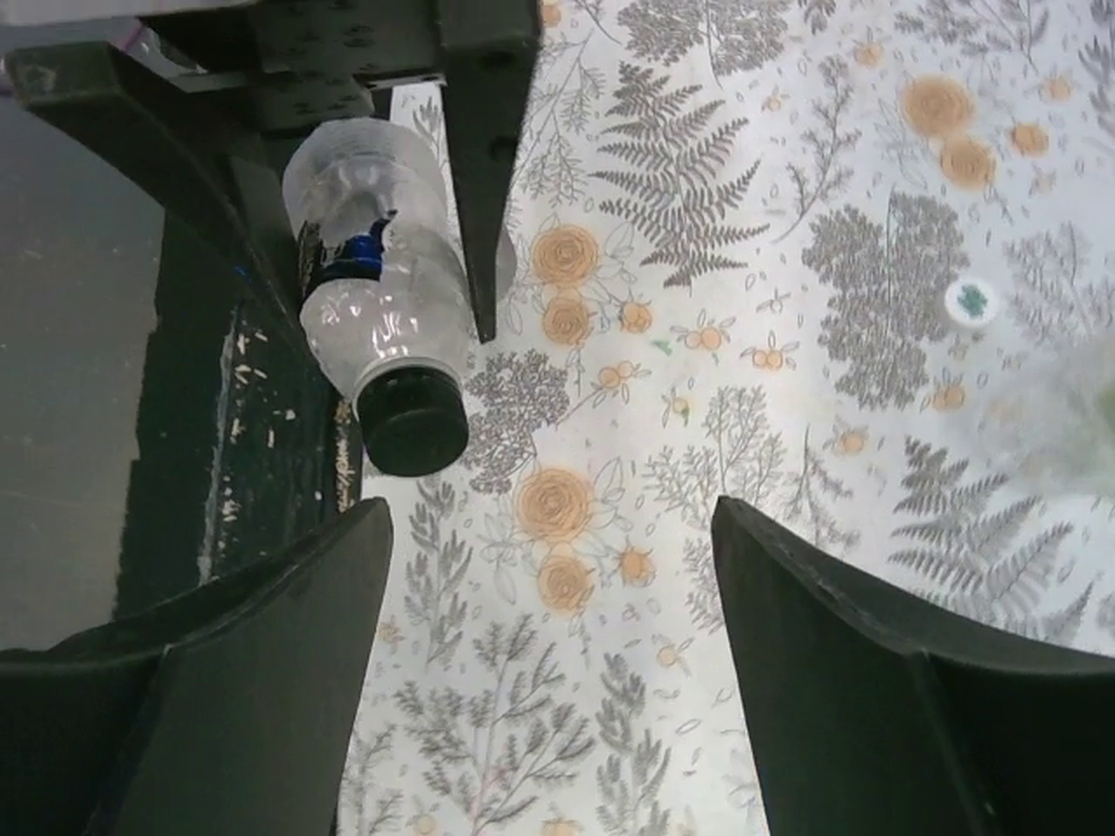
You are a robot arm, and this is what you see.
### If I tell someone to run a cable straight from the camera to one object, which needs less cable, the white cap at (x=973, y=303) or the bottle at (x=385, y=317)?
the bottle

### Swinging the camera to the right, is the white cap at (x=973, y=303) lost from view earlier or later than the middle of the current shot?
later

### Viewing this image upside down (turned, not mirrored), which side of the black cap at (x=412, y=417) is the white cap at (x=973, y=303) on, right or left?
left

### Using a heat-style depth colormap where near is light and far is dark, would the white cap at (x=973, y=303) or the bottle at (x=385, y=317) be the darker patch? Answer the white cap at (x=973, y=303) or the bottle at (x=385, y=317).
the white cap

